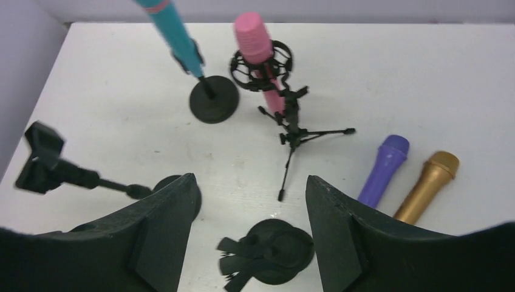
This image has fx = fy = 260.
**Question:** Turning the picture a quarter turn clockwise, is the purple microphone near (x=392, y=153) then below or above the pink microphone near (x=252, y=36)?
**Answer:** below

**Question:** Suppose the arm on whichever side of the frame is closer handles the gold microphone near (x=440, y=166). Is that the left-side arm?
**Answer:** no

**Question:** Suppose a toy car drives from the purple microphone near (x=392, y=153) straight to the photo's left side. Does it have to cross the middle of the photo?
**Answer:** yes

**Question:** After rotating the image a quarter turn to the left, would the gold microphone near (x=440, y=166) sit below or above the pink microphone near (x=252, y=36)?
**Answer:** above

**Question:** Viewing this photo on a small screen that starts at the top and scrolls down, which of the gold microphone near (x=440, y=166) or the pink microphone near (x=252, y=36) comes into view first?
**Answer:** the pink microphone

